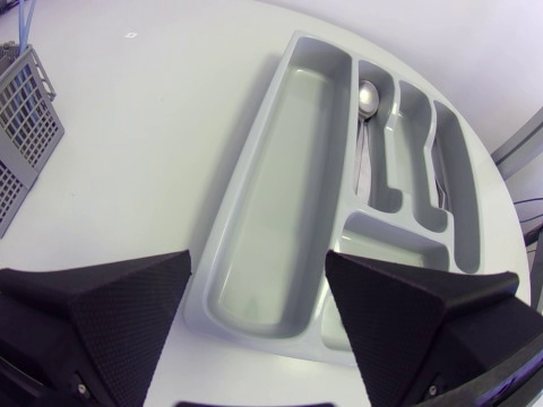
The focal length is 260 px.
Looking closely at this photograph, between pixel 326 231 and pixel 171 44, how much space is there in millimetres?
342

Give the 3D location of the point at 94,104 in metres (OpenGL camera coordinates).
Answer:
(-0.211, 0.116, -0.237)

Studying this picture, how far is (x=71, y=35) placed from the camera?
28.7 centimetres

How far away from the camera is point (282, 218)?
231 millimetres

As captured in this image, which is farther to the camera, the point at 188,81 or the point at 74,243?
the point at 188,81

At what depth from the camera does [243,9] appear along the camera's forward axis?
409 millimetres

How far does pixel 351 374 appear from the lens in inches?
7.19

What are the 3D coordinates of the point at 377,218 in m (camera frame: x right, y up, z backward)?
(0.088, -0.013, -0.201)

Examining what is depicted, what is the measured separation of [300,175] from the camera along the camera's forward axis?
255mm

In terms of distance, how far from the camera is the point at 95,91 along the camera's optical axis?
246 millimetres

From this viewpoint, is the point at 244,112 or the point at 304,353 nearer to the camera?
the point at 304,353

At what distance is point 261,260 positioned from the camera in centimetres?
21.0

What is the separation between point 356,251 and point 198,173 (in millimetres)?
163

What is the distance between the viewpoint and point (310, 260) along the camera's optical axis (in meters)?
0.207

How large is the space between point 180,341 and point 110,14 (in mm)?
573

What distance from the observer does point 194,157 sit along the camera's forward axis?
23.8 centimetres

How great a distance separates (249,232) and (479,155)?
48.7 centimetres

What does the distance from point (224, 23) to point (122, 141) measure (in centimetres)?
30.1

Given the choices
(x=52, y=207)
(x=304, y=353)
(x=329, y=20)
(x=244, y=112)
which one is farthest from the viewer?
(x=329, y=20)

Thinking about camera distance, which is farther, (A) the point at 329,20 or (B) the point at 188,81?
(A) the point at 329,20

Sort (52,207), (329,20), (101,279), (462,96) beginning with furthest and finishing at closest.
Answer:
1. (462,96)
2. (329,20)
3. (52,207)
4. (101,279)

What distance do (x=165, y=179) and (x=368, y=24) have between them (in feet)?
1.812

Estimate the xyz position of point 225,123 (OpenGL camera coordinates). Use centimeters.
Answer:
(-4.9, 8.6, -26.5)
